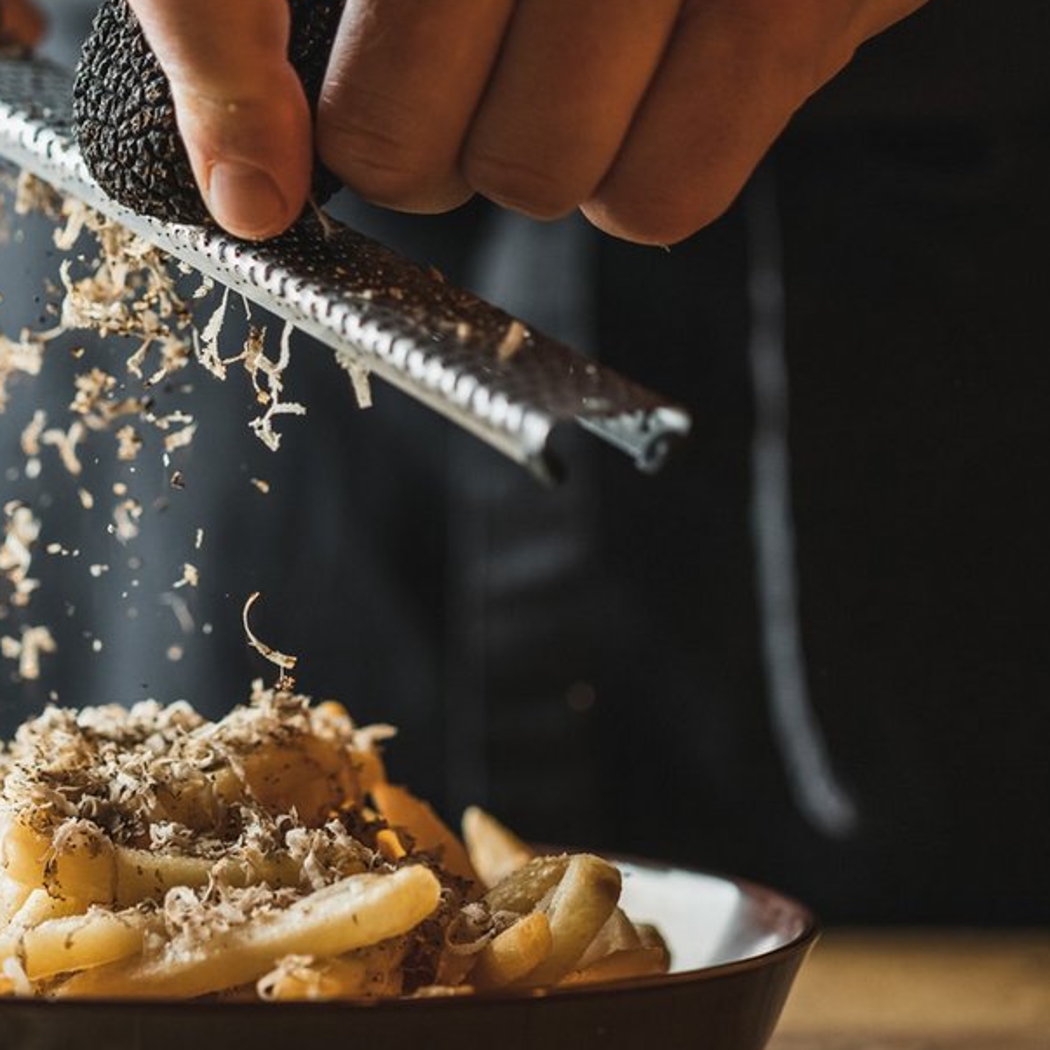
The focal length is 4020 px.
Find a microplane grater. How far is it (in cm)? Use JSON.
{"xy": [291, 267], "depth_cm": 62.2}
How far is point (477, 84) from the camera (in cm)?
63.3
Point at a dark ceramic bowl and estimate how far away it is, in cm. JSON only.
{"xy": [124, 1049], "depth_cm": 56.3}
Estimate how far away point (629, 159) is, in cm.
64.4
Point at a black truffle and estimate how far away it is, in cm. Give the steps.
Position in the image: (147, 108)
Endpoints: (84, 147), (345, 7)
Size in the image = sqrt((345 - 84)^2 + (147 - 7)^2) = 296 px
Actual size: about 4.8 cm
Distance from the camera = focal length * actual size / size in the image = 4020 * 4.8 / 296 = 65.2 cm
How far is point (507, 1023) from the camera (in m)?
0.573
